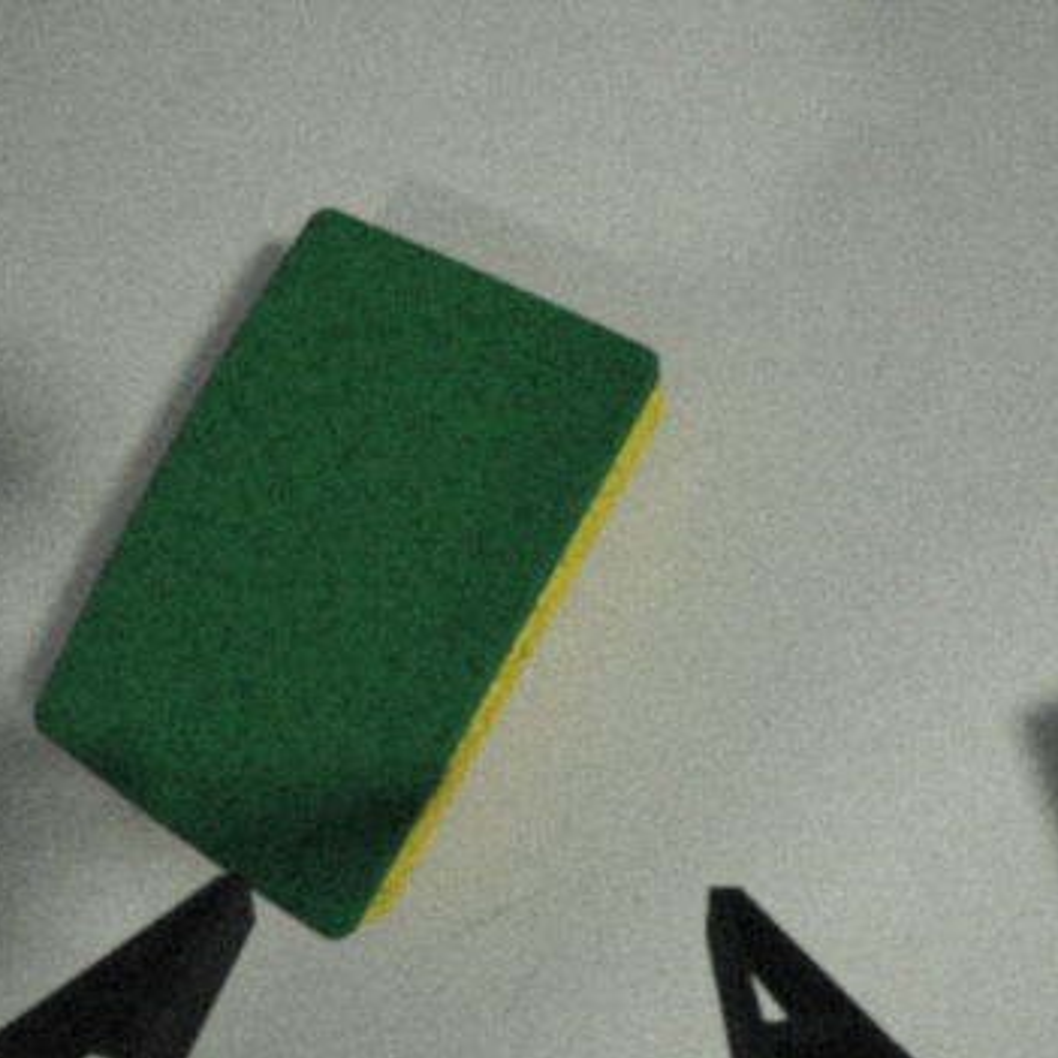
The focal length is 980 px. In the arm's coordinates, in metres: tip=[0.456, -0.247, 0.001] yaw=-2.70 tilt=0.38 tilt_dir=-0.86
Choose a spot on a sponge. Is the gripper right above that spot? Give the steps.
Sponge: at (348, 565)
Going straight down, the gripper lands at: (551, 839)
Offset right in the picture ≈ -0.029 m
Offset up in the picture ≈ 0.045 m
Picture right, in the arm's axes = (cos(yaw), sin(yaw)) = (cos(-2.70), sin(-2.70)) = (-0.904, -0.427)
Picture up, in the arm's axes = (-sin(yaw), cos(yaw)) = (0.427, -0.904)
Move = offset right × picture right + offset up × picture up = -0.029 × (-0.904, -0.427) + 0.045 × (0.427, -0.904) = (0.045, -0.028) m
Target = tip + move = (0.456, -0.247) + (0.045, -0.028) = (0.501, -0.275) m
Length of the move = √(0.045² + (-0.028)²) = 0.053 m
Lined up (within 0.02 m)? 0.053 ≥ 0.02, so no
